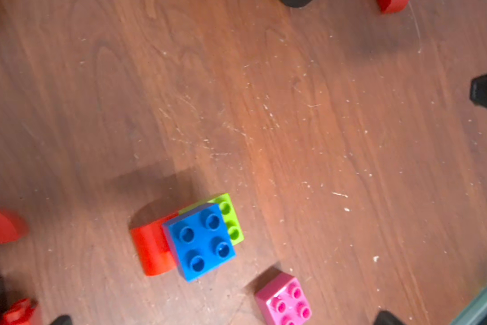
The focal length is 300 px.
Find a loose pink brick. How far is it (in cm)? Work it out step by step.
Location: (285, 309)
Edge pixels: (266, 285), (303, 324)
Span in pixels = √((303 - 266)² + (324 - 285)²) = 54 px
Real span ≈ 3.9 cm
Depth = focal length × real span / span in pixels = 300 × 3.9 / 54 = 21.7 cm
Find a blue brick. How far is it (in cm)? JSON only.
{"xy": [197, 240], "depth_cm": 16.9}
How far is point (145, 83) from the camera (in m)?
0.23
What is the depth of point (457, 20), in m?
0.41
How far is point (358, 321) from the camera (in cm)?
27.8
